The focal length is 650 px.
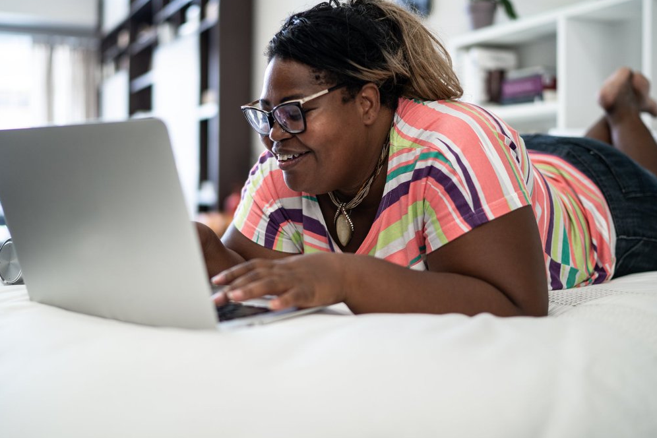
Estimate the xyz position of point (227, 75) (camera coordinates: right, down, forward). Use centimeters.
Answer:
(-67, -96, 433)

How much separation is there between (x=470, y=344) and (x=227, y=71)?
12.9 feet

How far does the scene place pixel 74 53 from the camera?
809cm

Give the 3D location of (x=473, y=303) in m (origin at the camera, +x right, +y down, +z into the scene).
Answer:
(0.18, 0.10, 0.82)

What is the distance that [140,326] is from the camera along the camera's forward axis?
703mm

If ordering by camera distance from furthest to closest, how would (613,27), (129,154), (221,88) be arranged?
(221,88)
(613,27)
(129,154)

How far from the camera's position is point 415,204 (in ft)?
3.33

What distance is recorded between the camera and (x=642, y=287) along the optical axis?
3.78 ft

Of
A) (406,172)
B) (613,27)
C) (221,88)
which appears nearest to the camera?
(406,172)

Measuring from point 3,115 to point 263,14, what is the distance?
5.16 meters

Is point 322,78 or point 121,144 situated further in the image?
point 322,78

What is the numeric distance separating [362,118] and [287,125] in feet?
0.44

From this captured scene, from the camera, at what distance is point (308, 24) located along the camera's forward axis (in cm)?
111

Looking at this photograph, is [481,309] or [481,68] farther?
[481,68]

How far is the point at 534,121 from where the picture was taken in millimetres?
2626

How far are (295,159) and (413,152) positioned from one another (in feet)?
0.70

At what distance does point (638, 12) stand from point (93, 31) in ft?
24.0

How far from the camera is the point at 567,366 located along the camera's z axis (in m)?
0.63

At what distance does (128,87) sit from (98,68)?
1988 millimetres

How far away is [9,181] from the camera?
81 cm

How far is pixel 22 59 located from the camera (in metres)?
8.03

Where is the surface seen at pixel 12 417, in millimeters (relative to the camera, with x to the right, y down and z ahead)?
(-265, 167, 547)
